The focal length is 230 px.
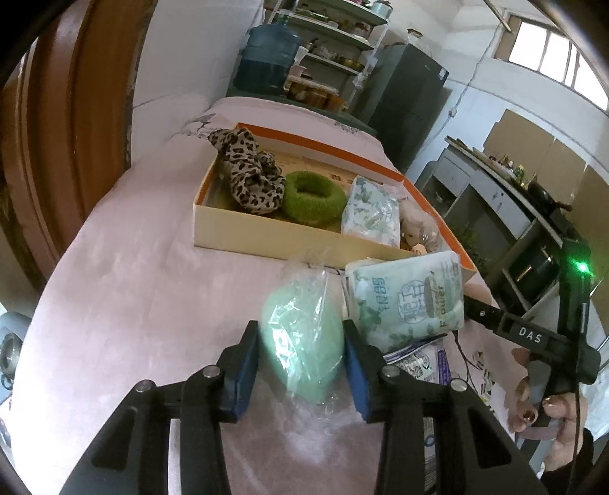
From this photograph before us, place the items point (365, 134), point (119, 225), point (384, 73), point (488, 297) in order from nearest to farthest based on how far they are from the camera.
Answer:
point (119, 225), point (488, 297), point (365, 134), point (384, 73)

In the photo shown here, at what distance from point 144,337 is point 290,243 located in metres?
0.112

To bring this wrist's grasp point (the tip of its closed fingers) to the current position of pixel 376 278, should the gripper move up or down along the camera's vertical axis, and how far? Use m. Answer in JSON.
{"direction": "up", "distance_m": 0.029}

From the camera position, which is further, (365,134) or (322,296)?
(365,134)

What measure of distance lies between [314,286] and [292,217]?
10.9 centimetres

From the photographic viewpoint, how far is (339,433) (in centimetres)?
10.0

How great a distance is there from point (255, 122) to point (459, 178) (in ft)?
4.507

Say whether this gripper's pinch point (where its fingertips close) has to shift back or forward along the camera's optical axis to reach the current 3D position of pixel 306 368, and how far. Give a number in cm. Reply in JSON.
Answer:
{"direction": "back", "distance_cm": 4.0}

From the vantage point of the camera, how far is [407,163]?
7.386 ft

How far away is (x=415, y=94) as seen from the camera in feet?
5.290

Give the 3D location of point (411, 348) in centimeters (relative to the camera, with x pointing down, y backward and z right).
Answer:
(4.6, -11.3, 6.0)

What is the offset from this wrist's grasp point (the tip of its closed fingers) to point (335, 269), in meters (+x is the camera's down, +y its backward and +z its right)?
(-0.032, -0.055, 0.027)

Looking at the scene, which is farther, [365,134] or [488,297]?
[365,134]

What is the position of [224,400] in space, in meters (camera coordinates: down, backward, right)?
(0.044, -0.064, -0.025)

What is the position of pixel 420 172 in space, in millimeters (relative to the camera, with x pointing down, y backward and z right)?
(-1009, -2152, 1277)

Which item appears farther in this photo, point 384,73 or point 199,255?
point 384,73

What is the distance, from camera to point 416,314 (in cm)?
11.6

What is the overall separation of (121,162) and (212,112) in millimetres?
347

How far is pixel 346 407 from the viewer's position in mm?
112

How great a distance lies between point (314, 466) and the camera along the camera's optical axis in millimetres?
84

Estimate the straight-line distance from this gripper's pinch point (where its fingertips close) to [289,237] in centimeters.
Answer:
6.1

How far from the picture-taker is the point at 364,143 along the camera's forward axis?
0.615 meters

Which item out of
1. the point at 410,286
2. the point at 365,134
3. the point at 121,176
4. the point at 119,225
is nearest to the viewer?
the point at 410,286

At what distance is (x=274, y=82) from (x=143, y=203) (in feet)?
3.710

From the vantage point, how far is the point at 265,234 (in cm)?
15.2

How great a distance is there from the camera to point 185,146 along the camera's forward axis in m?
0.252

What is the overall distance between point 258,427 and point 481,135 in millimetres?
2407
